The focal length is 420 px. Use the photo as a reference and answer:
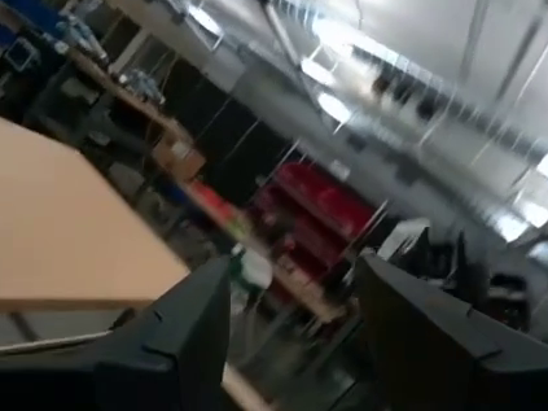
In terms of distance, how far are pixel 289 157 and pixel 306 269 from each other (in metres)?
1.370

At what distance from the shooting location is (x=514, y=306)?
1.493ft

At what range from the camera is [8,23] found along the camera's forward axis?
431.5 cm

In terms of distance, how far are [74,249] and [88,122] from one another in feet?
10.261

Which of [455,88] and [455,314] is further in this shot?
[455,88]

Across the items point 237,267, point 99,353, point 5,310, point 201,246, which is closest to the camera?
point 99,353

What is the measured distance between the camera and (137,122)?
3821 mm

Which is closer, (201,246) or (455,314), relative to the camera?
(455,314)

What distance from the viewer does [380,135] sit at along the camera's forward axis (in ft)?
14.756

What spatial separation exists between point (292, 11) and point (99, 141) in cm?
253.0

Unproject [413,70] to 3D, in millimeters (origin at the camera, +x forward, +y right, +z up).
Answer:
(4113, 1366, 1319)

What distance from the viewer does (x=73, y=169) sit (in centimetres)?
126.6

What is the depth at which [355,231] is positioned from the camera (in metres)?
4.200

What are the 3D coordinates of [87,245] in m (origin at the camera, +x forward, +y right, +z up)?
(0.890, -0.401, -0.086)

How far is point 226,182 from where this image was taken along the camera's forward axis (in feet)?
15.189

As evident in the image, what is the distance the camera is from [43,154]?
118.8 centimetres

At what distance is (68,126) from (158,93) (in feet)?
3.819

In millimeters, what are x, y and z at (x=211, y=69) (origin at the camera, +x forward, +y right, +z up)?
(5083, -760, 1657)

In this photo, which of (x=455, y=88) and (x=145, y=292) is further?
(x=455, y=88)

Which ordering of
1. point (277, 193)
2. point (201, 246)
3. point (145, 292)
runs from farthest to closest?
point (277, 193), point (201, 246), point (145, 292)

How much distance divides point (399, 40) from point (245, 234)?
7.895 feet

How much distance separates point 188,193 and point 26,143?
1.983 metres

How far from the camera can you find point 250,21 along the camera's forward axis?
5.033 metres
